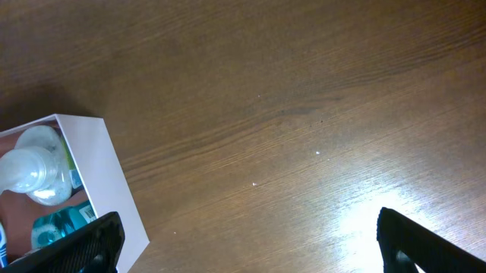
**The gripper must shift which way to line up with the blue mouthwash bottle, left or right?
1) right
2) left**
2

**Would the blue mouthwash bottle remain out ahead of the end effector after it moves 10 inches forward?
1) Yes
2) No**
2

